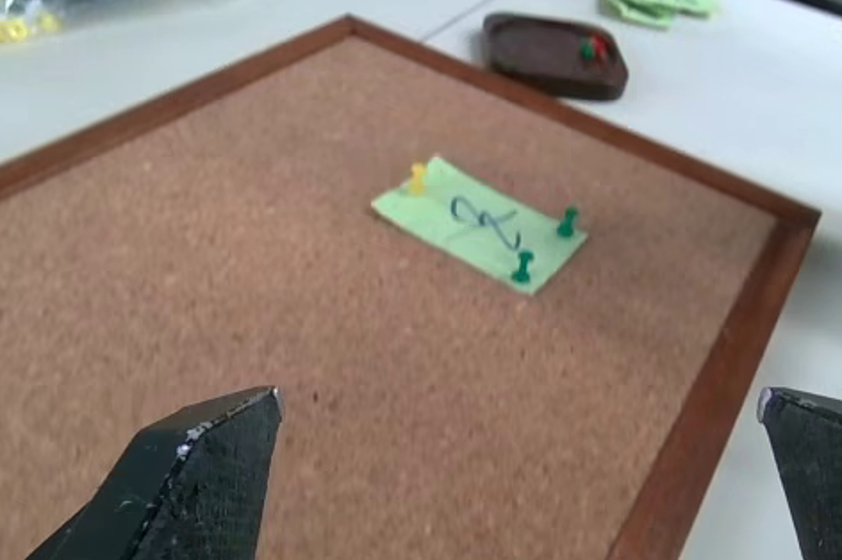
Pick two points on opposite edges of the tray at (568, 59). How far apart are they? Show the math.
Actual span ≈ 9.2 cm
Opposite edges: (481, 45), (627, 69)
Span in pixels = √((627 − 481)² + (69 − 45)²) = 148 px
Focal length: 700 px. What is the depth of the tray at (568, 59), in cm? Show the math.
Distance = focal length × actual span ÷ span in pixels = 700 × 9.2 ÷ 148 = 43.5 cm
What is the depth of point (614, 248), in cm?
30.5
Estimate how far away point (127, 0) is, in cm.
39.7
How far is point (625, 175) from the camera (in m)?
0.349
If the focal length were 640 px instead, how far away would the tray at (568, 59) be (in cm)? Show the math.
Distance = focal length × actual span ÷ span in pixels = 640 × 9.2 ÷ 148 = 39.8 cm
